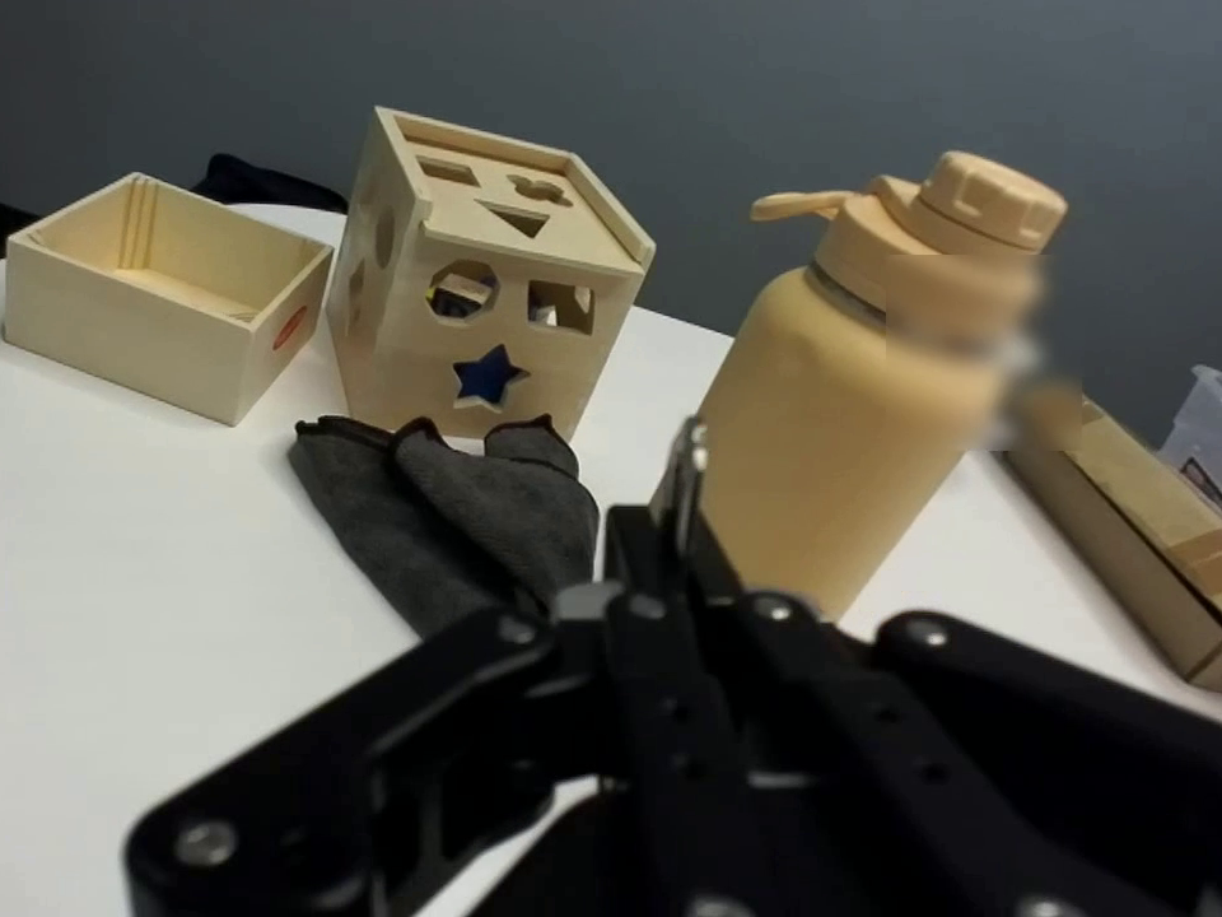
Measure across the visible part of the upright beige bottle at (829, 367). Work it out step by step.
Actual span: about 8.9 cm
Edge pixels: (734, 340), (995, 414)
Apparent span = sqrt((995 - 734)^2 + (414 - 340)^2) = 271 px
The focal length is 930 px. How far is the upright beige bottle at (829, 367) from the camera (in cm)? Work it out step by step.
Distance = focal length * actual span / apparent span = 930 * 8.9 / 271 = 30.5 cm
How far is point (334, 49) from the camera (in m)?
1.652
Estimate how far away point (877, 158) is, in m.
1.586
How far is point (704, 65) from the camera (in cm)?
155.6
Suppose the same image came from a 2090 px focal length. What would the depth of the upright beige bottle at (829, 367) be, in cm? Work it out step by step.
Distance = focal length * actual span / apparent span = 2090 * 8.9 / 271 = 68.6 cm
